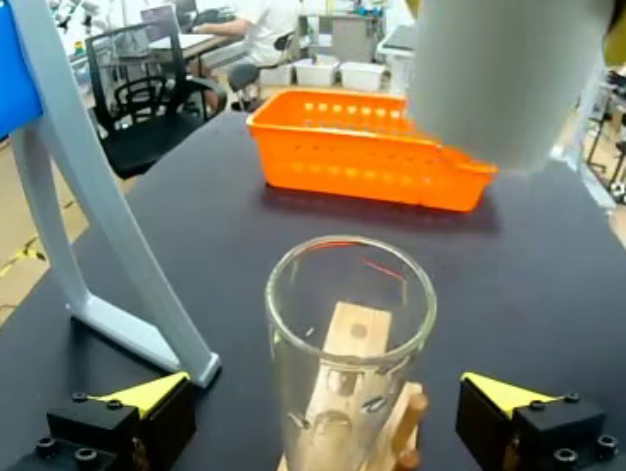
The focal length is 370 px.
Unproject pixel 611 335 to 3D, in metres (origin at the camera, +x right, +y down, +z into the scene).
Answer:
(0.292, 0.097, 0.261)

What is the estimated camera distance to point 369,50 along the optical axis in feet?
10.981

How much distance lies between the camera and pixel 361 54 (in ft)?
10.874

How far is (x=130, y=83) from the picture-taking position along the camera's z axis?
140.2cm

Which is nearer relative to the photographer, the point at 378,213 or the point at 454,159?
the point at 454,159

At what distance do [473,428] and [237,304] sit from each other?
0.796 feet

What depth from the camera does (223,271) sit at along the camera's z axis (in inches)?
13.26

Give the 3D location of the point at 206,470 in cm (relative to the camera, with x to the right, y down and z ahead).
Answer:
(-7.0, 15.0, 19.3)

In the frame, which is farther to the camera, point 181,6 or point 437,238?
point 181,6

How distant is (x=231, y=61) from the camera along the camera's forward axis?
2348 mm

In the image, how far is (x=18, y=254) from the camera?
1506 millimetres

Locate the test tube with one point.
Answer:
[340,349]

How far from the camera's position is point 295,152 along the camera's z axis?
0.407 m

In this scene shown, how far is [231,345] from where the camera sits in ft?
0.897

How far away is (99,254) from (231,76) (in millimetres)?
1773

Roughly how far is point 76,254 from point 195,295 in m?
0.171

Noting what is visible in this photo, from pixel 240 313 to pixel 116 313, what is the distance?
10.9 cm
